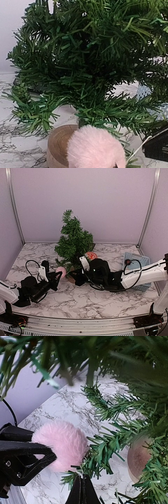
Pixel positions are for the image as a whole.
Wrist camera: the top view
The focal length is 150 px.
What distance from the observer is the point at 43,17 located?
0.120 metres

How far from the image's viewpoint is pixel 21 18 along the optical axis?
1.602ft

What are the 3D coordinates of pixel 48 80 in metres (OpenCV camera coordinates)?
(-0.042, -0.004, 0.172)

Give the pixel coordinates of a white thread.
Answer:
[138,149]

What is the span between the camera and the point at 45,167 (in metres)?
0.241

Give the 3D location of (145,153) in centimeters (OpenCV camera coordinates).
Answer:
(5.1, 5.9, 11.0)

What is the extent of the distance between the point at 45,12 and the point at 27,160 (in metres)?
0.253

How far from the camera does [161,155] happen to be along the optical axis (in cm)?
10.6

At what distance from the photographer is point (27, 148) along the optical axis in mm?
270

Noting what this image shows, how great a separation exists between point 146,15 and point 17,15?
52.5cm

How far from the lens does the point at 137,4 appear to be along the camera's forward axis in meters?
0.091

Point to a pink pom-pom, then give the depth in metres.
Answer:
(94,155), 0.073 metres

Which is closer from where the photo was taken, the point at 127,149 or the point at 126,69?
the point at 126,69

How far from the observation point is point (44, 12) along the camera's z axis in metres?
0.118

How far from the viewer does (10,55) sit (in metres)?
0.154

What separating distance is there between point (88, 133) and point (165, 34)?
84 millimetres

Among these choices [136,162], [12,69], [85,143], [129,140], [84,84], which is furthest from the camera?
[12,69]

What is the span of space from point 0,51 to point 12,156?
1.355 ft

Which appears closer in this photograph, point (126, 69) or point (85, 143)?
point (85, 143)
